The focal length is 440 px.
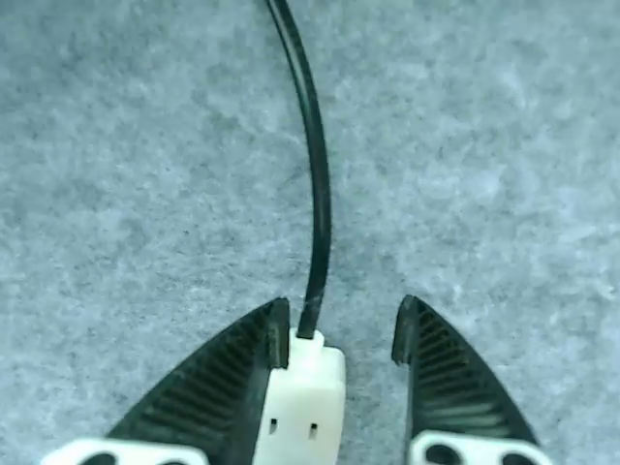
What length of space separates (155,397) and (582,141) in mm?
122

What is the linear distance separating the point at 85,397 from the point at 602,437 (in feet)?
0.59

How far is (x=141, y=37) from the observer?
0.403 feet

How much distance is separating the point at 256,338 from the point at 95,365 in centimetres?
8.4

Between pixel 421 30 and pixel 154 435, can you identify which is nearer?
pixel 154 435

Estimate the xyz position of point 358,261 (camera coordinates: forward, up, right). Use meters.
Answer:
(0.135, -0.009, 0.011)

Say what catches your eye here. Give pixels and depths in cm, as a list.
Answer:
- white two-prong plug [301, 392]: 13.1 cm

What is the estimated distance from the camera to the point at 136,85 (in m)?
0.13

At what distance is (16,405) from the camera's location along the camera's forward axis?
0.17 meters

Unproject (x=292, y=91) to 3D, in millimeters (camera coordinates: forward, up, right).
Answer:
(122, 40, -8)

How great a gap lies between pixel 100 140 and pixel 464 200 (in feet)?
0.36

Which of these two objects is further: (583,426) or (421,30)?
(583,426)

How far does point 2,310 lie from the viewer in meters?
0.15

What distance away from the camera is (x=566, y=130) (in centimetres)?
11.8

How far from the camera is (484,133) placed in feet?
0.39

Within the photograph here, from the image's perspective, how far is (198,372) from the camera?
9.5 centimetres

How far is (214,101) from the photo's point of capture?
0.12 metres
